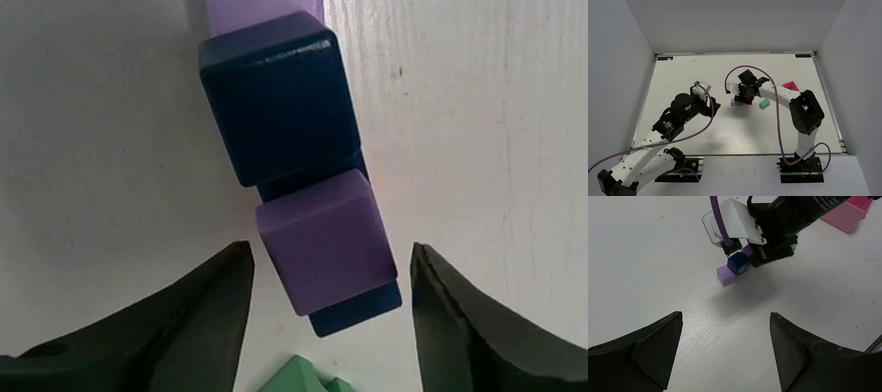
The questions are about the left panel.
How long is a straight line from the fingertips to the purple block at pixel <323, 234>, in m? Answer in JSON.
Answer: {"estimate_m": 0.019}
